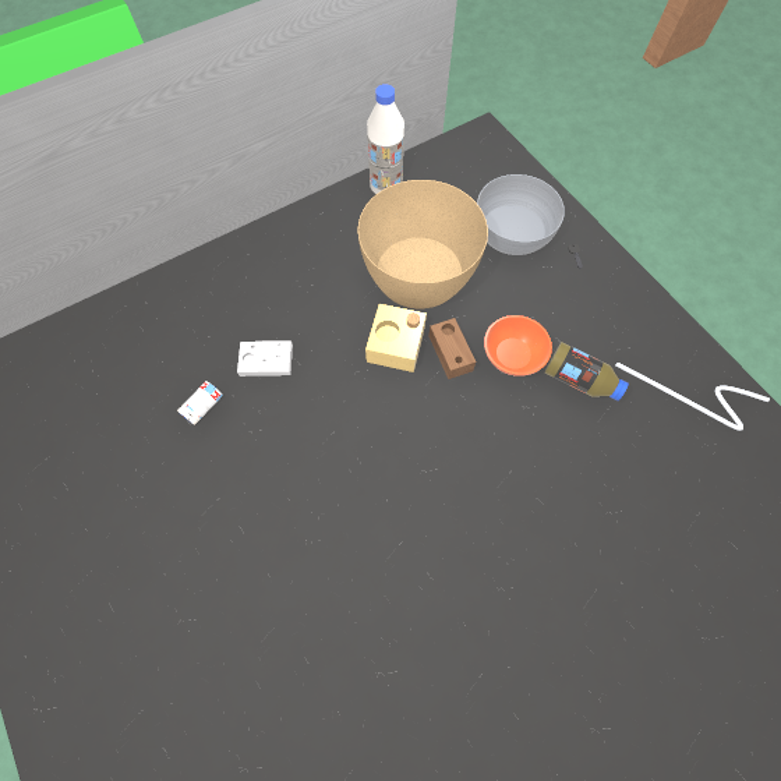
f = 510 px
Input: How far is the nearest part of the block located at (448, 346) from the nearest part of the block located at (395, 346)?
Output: 1.0 cm
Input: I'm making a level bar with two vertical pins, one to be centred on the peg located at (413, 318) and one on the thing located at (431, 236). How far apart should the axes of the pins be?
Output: 12.7 cm
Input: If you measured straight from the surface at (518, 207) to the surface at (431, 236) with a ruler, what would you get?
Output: 17.5 cm
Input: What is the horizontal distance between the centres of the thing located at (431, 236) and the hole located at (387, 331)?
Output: 15.1 cm
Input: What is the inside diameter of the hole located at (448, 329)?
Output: 2.1 cm
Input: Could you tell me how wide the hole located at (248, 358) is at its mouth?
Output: 1.8 cm
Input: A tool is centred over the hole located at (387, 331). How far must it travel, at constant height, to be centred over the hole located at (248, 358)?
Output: 22.1 cm
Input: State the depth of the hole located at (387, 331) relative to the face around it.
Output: 1.6 cm
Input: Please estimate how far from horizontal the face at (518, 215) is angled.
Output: 0 deg
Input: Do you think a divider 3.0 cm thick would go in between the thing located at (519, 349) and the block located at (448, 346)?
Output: nope
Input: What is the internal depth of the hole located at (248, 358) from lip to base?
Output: 0.7 cm
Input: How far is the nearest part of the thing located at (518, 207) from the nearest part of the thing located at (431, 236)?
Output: 2.5 cm
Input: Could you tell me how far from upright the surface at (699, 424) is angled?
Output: 90 deg
